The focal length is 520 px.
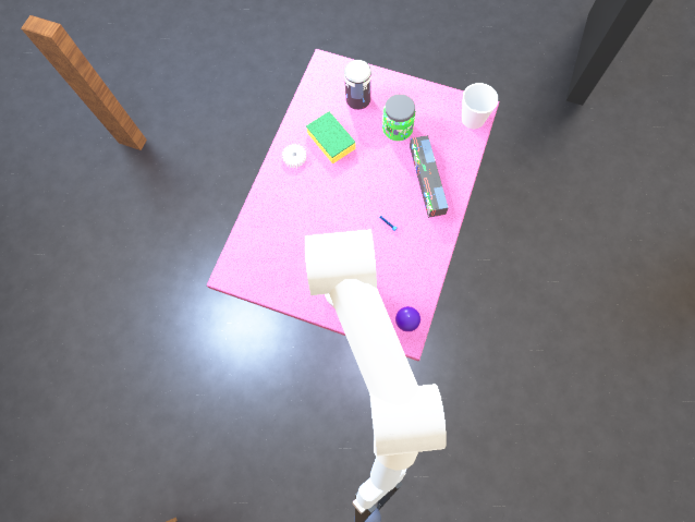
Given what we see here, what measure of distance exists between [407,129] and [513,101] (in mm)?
1407

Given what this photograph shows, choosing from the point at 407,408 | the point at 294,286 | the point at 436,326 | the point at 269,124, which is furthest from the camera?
the point at 269,124

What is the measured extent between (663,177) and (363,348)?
7.327 feet

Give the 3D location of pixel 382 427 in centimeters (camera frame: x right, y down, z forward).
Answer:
(4.3, 20.2, 63.2)

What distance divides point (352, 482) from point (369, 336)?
4.930 ft

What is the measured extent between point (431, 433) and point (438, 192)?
721mm

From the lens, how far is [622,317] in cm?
211.7

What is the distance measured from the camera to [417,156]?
4.165ft

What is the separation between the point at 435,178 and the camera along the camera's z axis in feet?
4.100

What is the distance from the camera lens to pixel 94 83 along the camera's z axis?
6.543 feet

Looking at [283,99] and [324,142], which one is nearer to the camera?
[324,142]

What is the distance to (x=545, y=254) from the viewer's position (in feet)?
7.260

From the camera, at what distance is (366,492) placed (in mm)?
745

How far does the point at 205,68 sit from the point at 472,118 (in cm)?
173.9

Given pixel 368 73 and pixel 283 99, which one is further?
pixel 283 99

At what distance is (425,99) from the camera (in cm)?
136.8

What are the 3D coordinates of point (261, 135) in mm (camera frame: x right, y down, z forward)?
(-400, -587, 2437)

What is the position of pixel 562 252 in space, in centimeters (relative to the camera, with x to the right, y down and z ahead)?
(92.9, -3.8, 221.3)

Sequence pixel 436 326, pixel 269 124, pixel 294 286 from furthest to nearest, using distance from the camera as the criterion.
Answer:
pixel 269 124
pixel 436 326
pixel 294 286

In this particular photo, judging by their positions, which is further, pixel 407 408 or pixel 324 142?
pixel 324 142

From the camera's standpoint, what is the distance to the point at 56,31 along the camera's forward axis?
174.5 centimetres

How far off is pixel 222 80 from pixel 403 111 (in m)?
1.584

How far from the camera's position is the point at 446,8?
2640 millimetres
